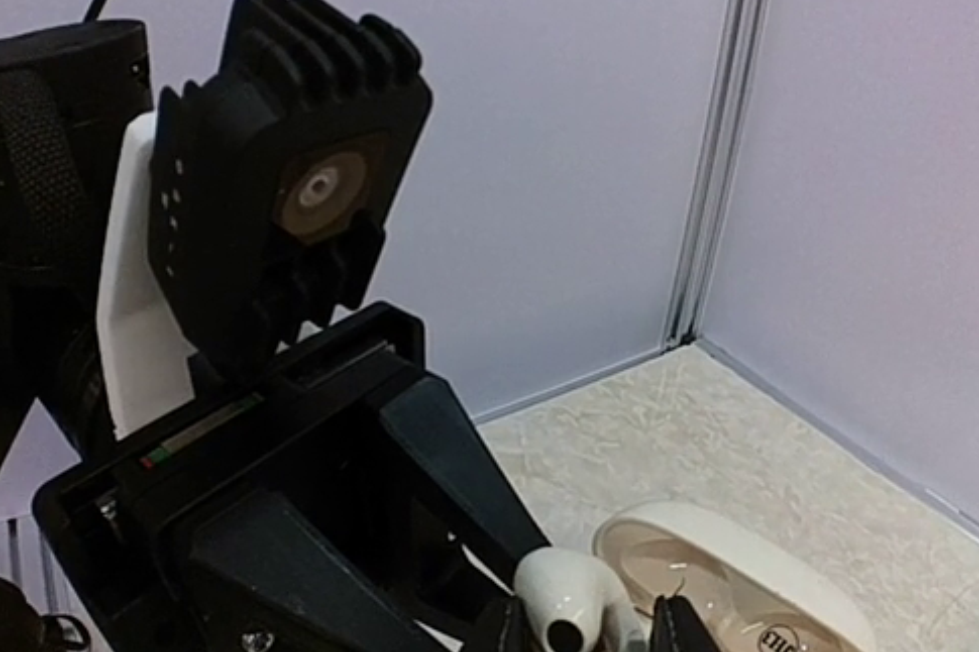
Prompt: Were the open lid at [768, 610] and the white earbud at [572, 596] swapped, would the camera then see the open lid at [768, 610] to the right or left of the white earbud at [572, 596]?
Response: Left.

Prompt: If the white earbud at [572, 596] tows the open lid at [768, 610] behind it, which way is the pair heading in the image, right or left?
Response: Left.

